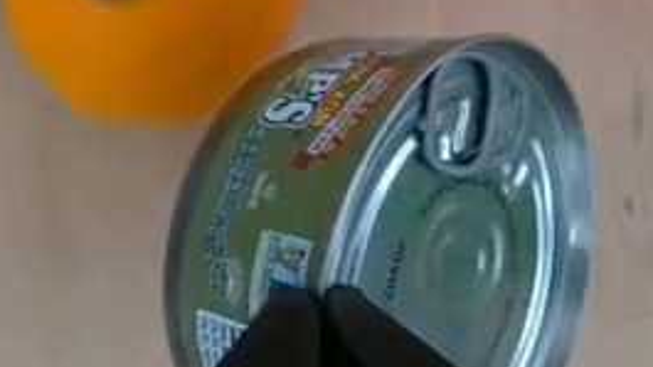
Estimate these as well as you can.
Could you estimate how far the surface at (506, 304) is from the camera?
14 cm
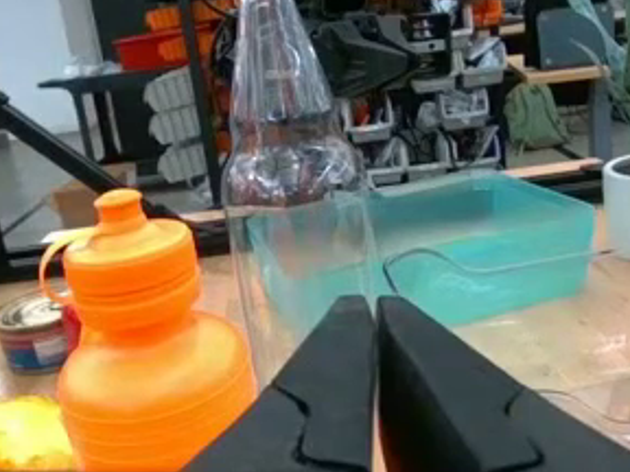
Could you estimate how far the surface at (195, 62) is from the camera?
259 cm
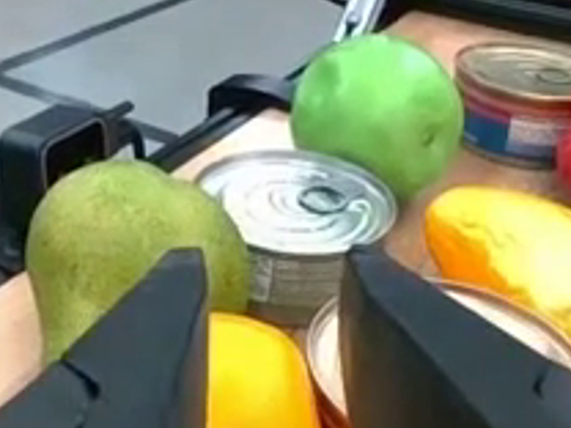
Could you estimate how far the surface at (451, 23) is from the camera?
70 cm
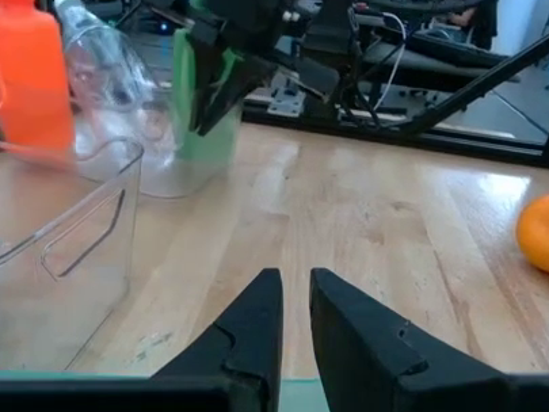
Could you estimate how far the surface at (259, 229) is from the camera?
41 cm
